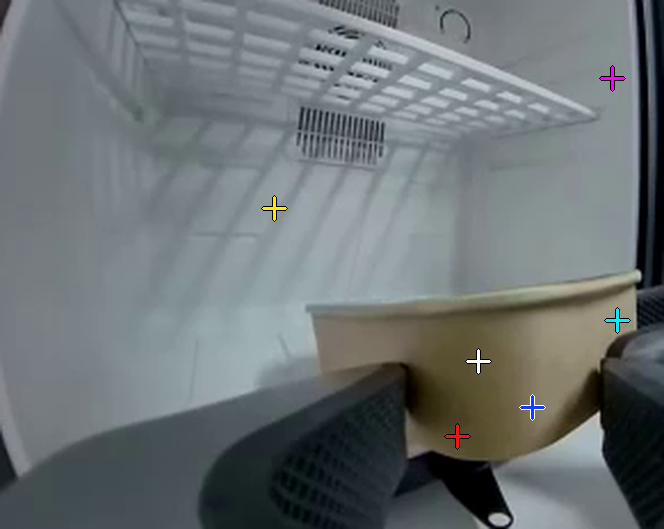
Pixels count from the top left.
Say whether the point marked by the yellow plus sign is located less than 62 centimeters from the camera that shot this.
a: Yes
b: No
a

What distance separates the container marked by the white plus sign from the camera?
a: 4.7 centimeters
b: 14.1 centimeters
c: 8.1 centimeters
c

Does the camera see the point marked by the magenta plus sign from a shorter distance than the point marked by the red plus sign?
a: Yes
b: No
b

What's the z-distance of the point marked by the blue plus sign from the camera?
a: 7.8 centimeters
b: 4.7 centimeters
a

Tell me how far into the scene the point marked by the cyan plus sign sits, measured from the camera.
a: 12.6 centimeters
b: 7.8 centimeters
b

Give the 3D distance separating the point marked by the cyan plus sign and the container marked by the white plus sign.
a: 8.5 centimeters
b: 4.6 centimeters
b

